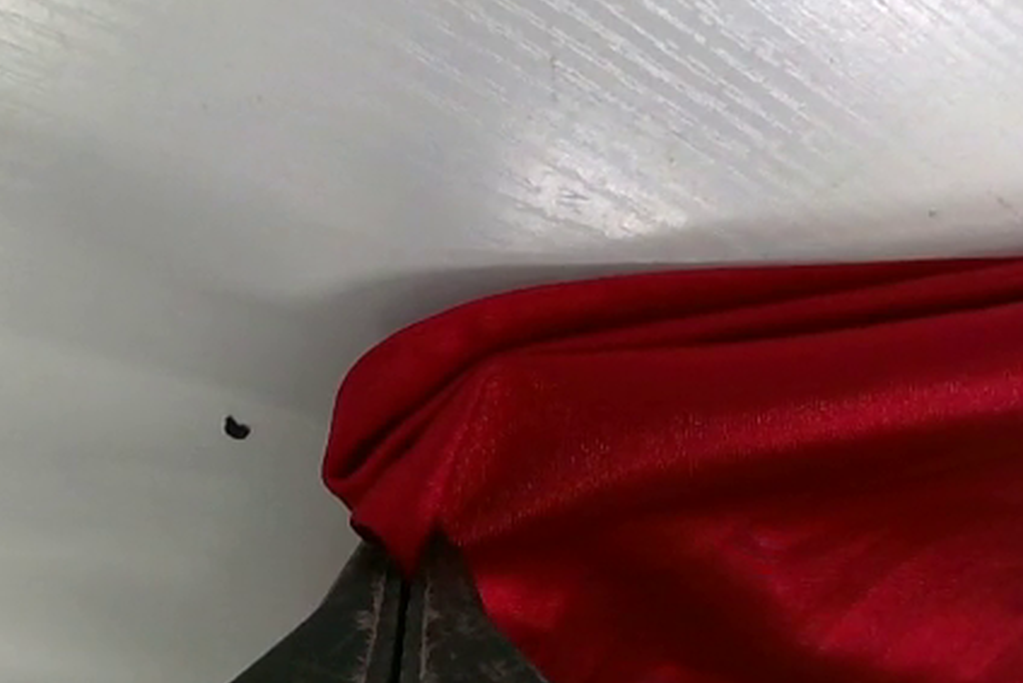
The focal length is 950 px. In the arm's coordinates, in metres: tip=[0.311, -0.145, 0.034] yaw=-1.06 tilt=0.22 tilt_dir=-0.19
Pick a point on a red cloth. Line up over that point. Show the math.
Red cloth: pixel (903, 498)
Going straight down, the gripper lands at: (397, 457)
Gap right in the image ≈ 0.096 m
Gap up in the image ≈ -0.016 m
Image right, in the arm's axes = (cos(yaw), sin(yaw)) = (cos(-1.06), sin(-1.06)) = (0.489, -0.872)
Image up, in the arm's axes = (-sin(yaw), cos(yaw)) = (0.872, 0.489)
Move = gap right × image right + gap up × image up = 0.096 × (0.489, -0.872) + (-0.016) × (0.872, 0.489) = (0.033, -0.092) m
New position = tip + move = (0.311, -0.145) + (0.033, -0.092) = (0.344, -0.237) m
Distance to move = √(0.033² + (-0.092)²) = 0.098 m
Lined up already (within 0.02 m)? 0.098 ≥ 0.02, so no
